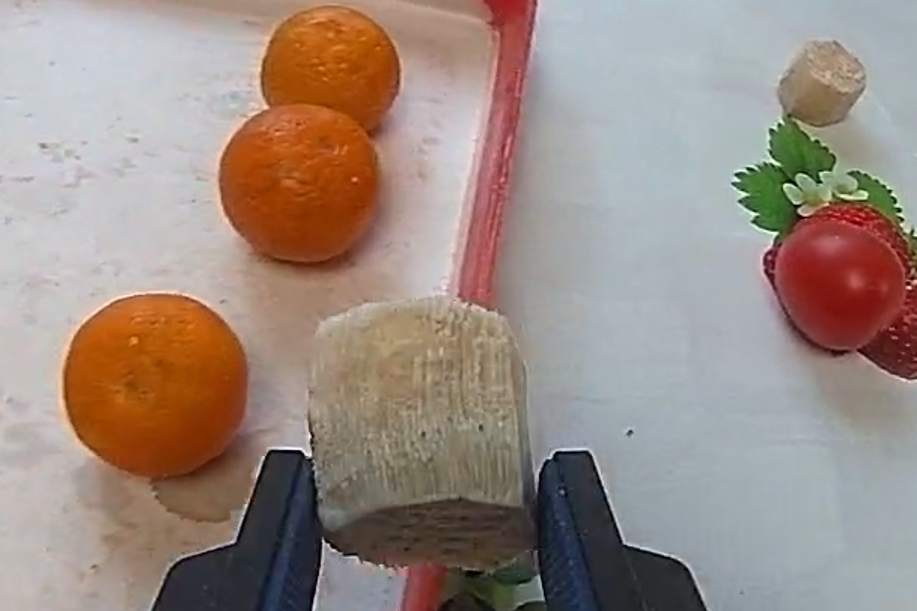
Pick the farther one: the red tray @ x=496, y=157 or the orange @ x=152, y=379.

The red tray.

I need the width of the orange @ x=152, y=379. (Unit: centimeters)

Approx. 3.5 centimeters.

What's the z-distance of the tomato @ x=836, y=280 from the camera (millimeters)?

Approx. 207 millimeters.

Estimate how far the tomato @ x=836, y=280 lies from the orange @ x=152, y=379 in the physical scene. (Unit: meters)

Approx. 0.156 meters.

